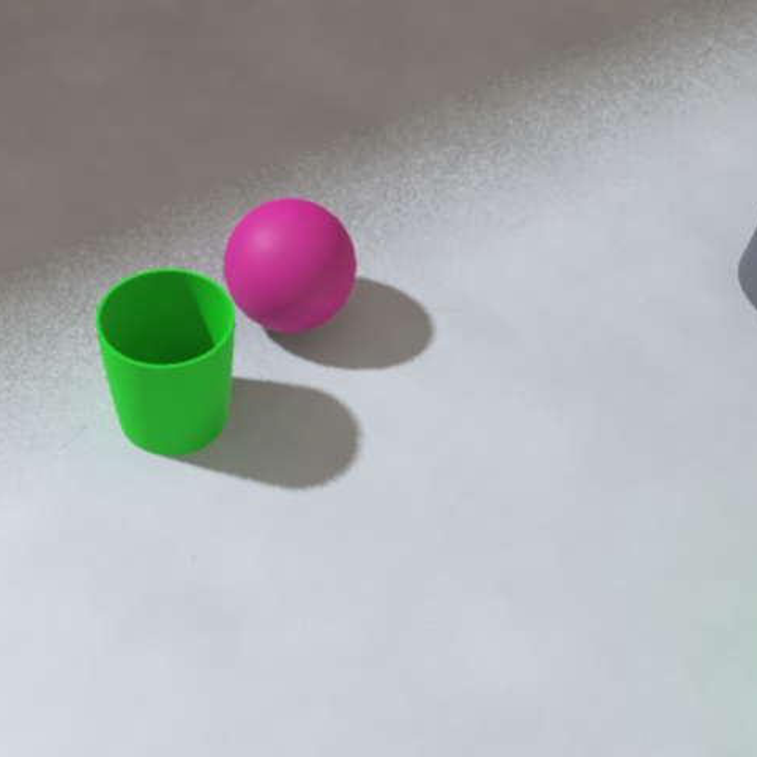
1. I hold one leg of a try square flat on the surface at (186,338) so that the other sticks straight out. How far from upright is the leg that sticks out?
86 degrees
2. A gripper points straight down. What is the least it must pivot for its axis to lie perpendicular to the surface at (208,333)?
87 degrees
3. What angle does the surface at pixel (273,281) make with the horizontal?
62 degrees
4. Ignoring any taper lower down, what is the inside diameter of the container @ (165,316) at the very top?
36mm
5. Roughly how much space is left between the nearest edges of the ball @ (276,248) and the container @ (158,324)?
16mm
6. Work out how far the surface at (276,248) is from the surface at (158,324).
42mm
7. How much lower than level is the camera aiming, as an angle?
49 degrees
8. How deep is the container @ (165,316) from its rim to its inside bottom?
38mm
